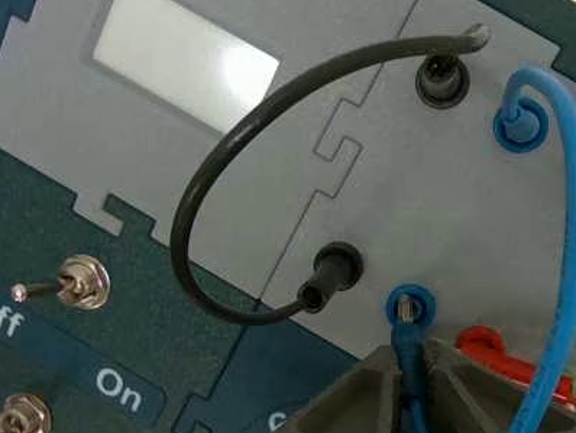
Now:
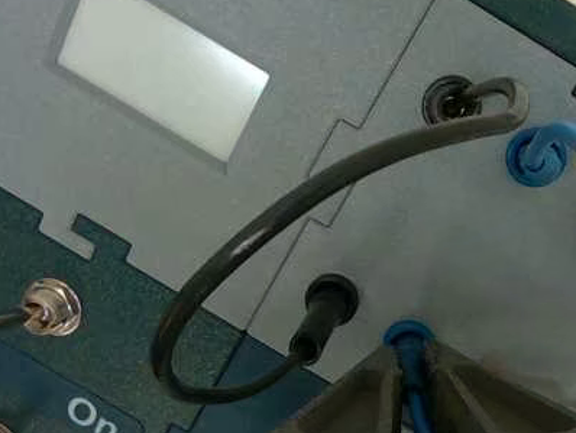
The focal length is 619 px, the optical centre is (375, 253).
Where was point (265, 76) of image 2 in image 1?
[276, 62]
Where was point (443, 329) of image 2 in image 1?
[443, 292]
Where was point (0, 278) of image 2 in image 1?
[38, 257]
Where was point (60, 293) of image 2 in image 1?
[91, 267]
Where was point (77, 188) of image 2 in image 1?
[108, 171]
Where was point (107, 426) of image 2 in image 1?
[132, 396]
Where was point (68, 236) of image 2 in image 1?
[99, 215]
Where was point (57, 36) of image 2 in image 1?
[92, 34]
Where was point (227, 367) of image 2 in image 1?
[242, 338]
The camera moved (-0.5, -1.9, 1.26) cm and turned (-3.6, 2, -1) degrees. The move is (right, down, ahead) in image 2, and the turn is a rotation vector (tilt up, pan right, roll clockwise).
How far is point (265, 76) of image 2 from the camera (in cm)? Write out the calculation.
Same point in image 1: (276, 62)
Lens distortion: small
Without the rotation = (276, 62) rotated by (3.6, -2, 1) degrees = (255, 15)
Disparity in y = 15 - 76 = -61 px
Pixels from centre = 15 - 253 = -238 px
Depth = (focal length * move down - pixels from centre * move ahead) / disparity = (619 * (-1.9) - (-238) * 1.26) / (-61) = (-1176.1 - (-299.88)) / (-61) = -876.22 / (-61) = 14.4 cm
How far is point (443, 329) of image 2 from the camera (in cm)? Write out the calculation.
Same point in image 1: (443, 292)
Lens distortion: small
Without the rotation = (443, 292) rotated by (3.6, -2, 1) degrees = (421, 254)
Disparity in y = 254 - 329 = -75 px
Pixels from centre = 254 - 253 = 1 px
Depth = (focal length * move down - pixels from centre * move ahead) / disparity = (619 * (-1.9) - 1 * 1.26) / (-75) = (-1176.1 - 1.26) / (-75) = -1177.36 / (-75) = 15.7 cm
